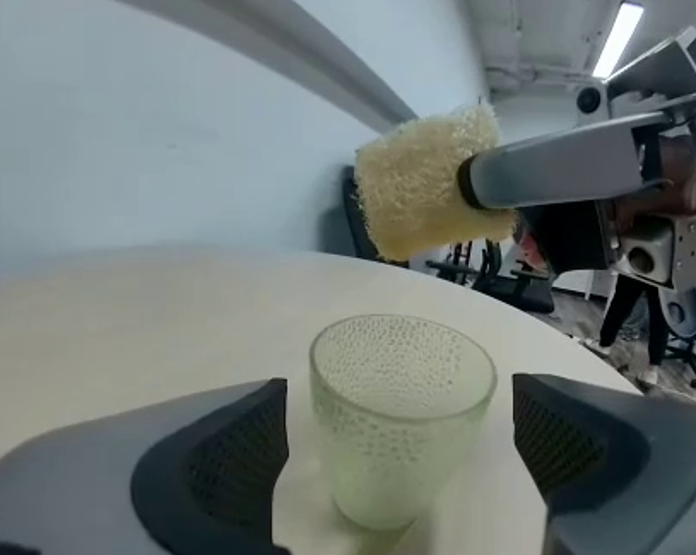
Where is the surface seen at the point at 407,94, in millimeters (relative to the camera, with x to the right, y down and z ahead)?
(266, -925, 1091)

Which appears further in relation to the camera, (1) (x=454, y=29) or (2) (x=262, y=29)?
(1) (x=454, y=29)

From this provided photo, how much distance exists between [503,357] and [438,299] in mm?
195

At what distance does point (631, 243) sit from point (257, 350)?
30.8 centimetres

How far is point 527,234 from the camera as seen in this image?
0.123 metres

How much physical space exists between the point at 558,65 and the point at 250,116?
12.068ft

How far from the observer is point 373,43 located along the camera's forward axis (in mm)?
790

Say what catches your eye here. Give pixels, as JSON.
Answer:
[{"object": "dimpled glass cup", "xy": [399, 408]}]

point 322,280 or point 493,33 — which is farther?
point 493,33

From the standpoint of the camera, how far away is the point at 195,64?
51.0 cm

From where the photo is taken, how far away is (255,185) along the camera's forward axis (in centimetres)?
79.2

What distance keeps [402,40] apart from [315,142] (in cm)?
69.9

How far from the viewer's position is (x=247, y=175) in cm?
75.7

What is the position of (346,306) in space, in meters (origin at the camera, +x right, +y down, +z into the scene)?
(-0.003, 0.044, 0.391)

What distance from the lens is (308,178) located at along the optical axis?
0.963m

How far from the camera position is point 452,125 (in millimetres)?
94

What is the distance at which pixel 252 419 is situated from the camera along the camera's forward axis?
6.5 cm

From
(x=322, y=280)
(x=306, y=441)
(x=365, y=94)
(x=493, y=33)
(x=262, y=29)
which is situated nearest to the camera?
(x=306, y=441)
